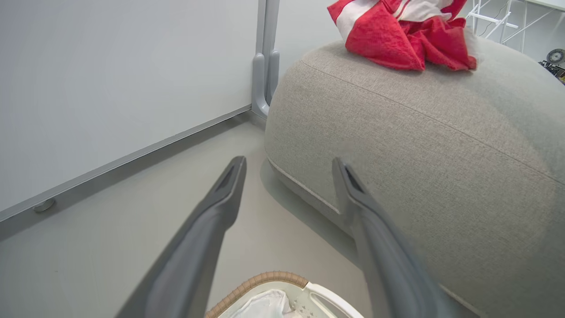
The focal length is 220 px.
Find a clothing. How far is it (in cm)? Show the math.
Position in the image: (397, 35)
Opposite edges: (341, 35), (465, 35)
Span in pixels = 465 - 341 = 124 px
Physical span ≈ 16.4 cm
Distance from the camera = focal length × physical span / span in pixels = 220 × 16.4 / 124 = 29.1 cm
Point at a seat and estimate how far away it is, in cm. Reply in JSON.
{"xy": [419, 141], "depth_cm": 26.8}
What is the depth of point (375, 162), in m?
0.30
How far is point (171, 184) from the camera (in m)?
0.52
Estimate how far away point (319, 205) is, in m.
0.42
